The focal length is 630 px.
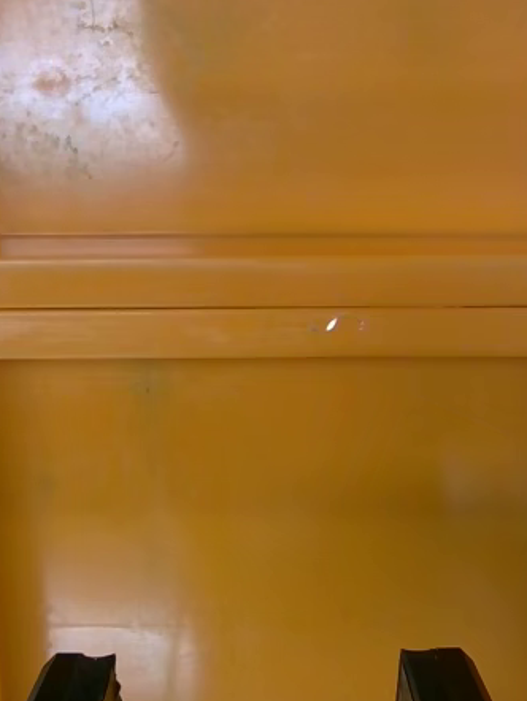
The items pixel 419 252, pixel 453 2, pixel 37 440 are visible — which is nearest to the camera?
pixel 419 252

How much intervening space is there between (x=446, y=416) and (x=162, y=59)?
0.583ft

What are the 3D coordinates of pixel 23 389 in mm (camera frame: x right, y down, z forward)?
(-100, 16, 258)

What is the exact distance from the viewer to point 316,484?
10.45 inches

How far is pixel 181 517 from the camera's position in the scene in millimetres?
269

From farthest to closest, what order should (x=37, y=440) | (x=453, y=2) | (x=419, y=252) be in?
(x=37, y=440) > (x=453, y=2) > (x=419, y=252)

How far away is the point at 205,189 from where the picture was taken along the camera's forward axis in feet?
0.79

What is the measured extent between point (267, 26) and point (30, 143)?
98 mm

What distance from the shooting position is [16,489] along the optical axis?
0.27 m

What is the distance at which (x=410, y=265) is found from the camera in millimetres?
185

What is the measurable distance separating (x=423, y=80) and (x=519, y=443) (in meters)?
0.15

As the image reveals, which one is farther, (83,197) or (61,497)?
(61,497)

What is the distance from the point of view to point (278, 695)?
28.7 cm

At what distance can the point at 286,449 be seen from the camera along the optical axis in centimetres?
26.2

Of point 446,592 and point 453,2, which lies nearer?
point 453,2

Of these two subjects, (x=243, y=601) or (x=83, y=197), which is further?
(x=243, y=601)

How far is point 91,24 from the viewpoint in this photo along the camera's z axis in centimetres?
23.1

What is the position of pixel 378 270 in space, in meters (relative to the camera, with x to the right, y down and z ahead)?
(0.034, -0.024, 0.186)

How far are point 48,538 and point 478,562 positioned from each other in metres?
0.19

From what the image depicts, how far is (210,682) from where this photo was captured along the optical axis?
28.5 centimetres

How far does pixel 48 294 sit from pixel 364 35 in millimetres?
147

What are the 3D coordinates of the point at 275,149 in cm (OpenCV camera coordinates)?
(0.4, -7.6, 23.9)

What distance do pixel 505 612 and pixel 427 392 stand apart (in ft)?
0.37
